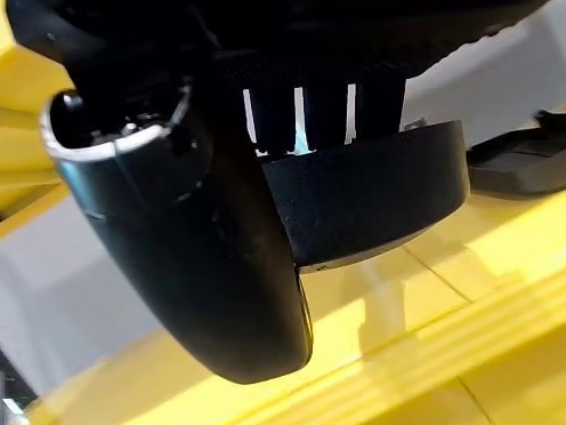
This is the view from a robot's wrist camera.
How far away does the surface at 204,311 sit from the point where this was shot?
The depth is 0.062 m.
Along the viewing direction, how far away is the surface at 8,360?
The surface at 8,360 sits about 0.771 m away.
Let me check the distance from the surface at 8,360 to the surface at 227,70.
Close to 0.992 m.
how far between the surface at 257,281 and the surface at 541,373
They're about 0.236 m apart.
The surface at 377,219: less than 0.2 m from camera? Yes or no?
Yes.
how much behind the surface at 227,70 is the surface at 541,373
0.149 m.
